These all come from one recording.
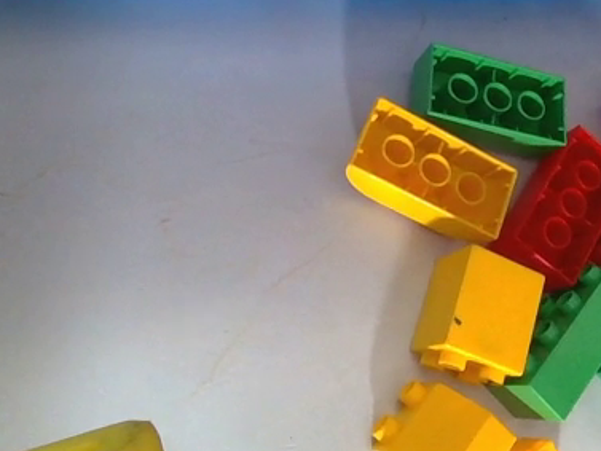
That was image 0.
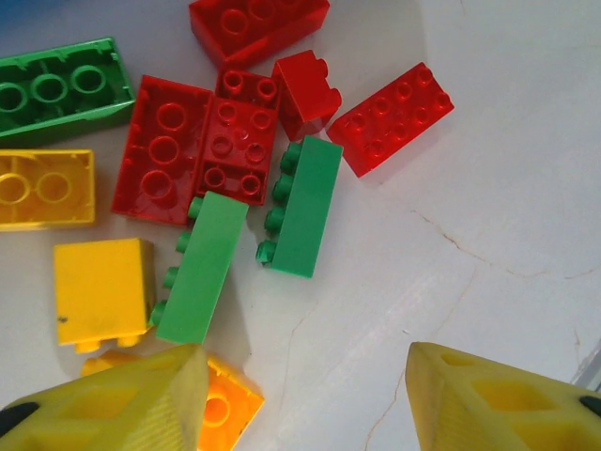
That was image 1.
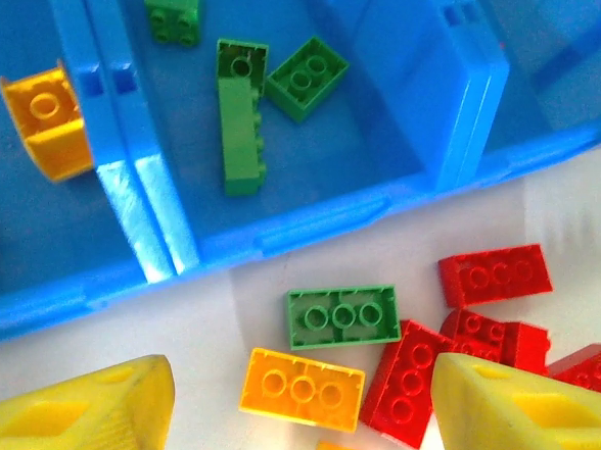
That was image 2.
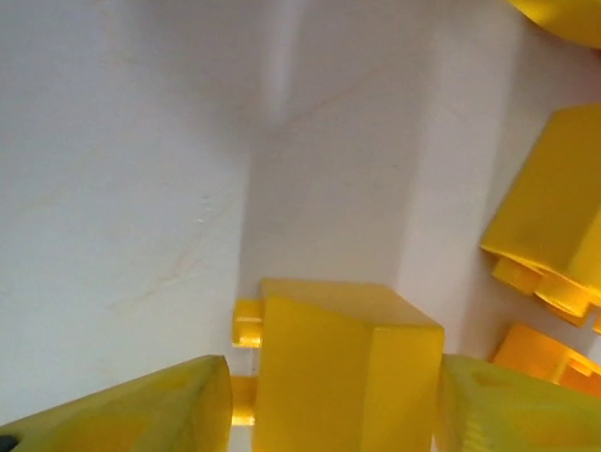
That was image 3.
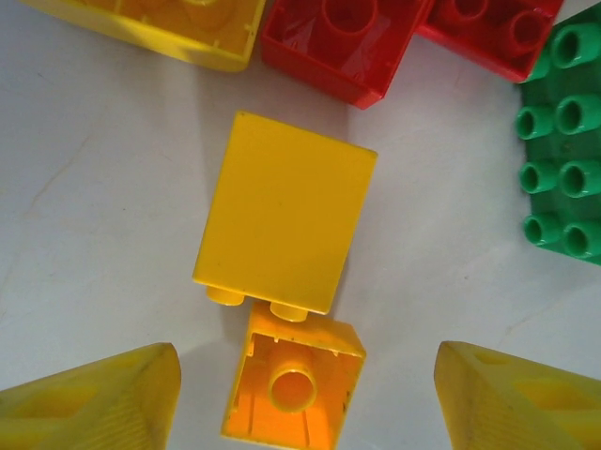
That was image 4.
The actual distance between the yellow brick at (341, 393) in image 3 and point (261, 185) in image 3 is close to 4.6 cm.
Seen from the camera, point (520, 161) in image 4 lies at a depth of 11.5 cm.
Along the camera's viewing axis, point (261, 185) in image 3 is 10.7 cm out.
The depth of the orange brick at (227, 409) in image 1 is 15.9 cm.
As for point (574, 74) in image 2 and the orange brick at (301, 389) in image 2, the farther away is point (574, 74) in image 2.
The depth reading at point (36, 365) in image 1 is 16.3 cm.
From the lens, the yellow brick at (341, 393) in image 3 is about 8.2 cm away.
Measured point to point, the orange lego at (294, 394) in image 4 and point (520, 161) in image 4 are 9.8 cm apart.
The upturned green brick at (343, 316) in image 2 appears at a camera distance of 23.4 cm.
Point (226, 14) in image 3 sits 10.2 cm from the camera.
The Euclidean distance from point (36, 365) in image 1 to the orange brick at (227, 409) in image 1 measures 8.8 cm.
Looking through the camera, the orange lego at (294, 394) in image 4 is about 10.0 cm away.
